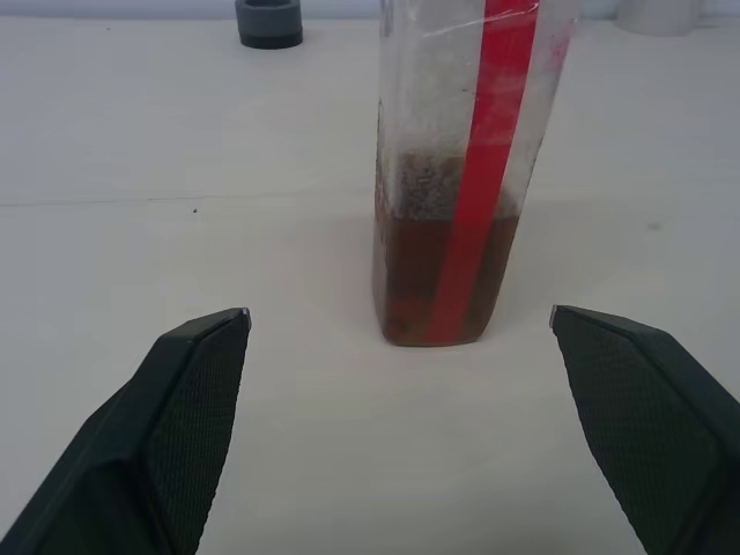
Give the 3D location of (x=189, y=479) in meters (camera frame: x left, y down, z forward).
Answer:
(0.027, 0.030, 0.067)

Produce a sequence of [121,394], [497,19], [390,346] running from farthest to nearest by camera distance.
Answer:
[390,346] → [497,19] → [121,394]

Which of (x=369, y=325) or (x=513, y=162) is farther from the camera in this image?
(x=369, y=325)

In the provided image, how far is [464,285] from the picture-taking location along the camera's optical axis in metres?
0.163

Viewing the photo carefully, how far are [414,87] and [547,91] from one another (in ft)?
0.119

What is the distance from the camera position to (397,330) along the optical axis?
178mm

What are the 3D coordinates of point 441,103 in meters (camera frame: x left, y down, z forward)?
(-0.018, -0.047, 0.122)

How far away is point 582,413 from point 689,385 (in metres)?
0.028

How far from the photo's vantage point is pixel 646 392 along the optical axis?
70mm

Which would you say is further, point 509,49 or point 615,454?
point 509,49

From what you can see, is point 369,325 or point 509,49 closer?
point 509,49

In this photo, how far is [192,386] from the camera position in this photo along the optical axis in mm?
70

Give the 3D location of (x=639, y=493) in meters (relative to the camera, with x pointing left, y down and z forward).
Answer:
(-0.043, 0.034, 0.072)

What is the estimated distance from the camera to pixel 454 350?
182mm

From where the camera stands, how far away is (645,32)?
0.554m

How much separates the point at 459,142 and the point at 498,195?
0.023 m

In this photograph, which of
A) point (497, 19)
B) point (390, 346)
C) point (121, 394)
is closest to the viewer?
point (121, 394)

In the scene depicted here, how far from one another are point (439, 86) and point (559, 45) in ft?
0.102

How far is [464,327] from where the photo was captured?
0.177 metres

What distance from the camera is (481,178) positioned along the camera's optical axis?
0.449 ft

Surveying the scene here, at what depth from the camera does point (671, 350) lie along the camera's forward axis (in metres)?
0.072

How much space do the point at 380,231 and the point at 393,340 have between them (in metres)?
0.045

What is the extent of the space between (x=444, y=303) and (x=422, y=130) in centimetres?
6.6
